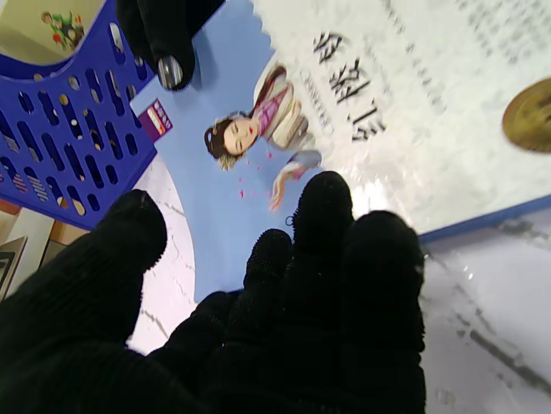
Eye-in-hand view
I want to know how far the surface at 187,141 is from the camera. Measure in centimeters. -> 20.0 centimeters.
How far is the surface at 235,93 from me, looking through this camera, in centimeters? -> 18.0 centimeters.
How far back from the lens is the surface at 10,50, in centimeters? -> 35.5 centimeters.
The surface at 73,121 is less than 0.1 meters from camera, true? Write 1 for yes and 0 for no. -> 0
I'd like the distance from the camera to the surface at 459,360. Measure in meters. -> 0.102 meters.
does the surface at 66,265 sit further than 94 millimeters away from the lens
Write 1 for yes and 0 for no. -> 0
